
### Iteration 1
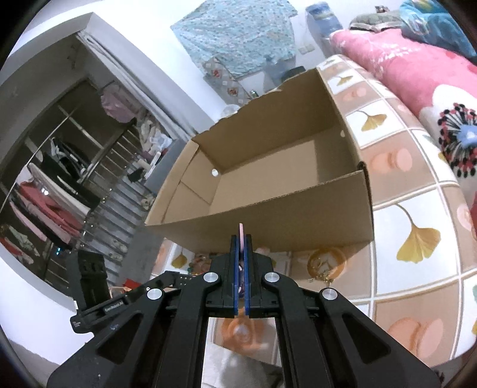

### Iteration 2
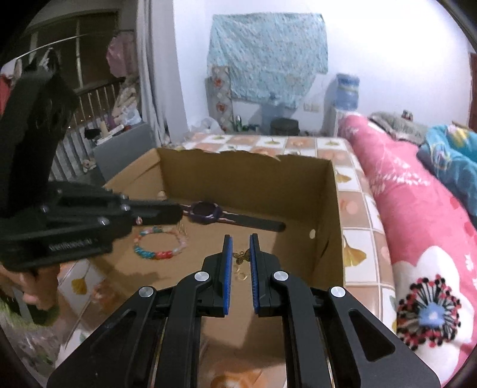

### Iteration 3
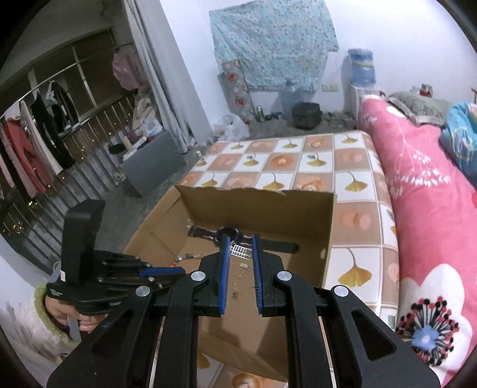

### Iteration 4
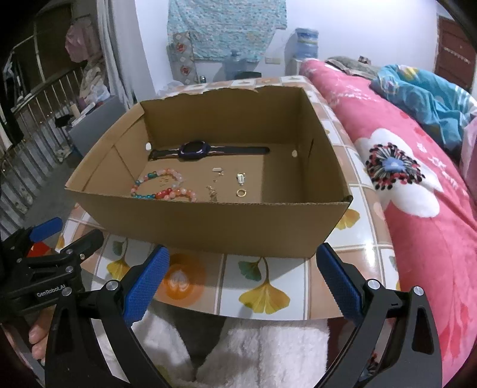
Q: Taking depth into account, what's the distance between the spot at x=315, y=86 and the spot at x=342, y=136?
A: approximately 379mm
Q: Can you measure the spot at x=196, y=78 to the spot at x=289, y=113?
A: approximately 2039mm
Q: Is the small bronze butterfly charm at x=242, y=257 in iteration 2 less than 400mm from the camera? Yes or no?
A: yes
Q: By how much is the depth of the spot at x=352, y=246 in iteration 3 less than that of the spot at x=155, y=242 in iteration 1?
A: 1381mm
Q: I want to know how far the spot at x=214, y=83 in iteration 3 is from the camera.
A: approximately 1705mm
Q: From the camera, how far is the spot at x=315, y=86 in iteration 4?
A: approximately 507mm
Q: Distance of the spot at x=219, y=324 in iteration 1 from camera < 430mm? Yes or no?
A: yes
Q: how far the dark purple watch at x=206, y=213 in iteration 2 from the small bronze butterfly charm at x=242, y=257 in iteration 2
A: approximately 100mm
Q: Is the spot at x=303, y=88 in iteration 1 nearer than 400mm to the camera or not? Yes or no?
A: yes
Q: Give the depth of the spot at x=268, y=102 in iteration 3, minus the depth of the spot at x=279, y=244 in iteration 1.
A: 1672mm
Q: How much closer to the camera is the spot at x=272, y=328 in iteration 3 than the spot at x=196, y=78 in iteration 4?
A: 1554mm
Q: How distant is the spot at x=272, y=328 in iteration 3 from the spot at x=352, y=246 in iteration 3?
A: approximately 156mm
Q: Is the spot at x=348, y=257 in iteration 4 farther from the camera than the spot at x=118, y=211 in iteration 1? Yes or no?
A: no
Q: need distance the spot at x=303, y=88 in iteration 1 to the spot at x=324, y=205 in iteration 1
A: approximately 206mm
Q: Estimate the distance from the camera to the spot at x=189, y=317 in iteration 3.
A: approximately 50mm
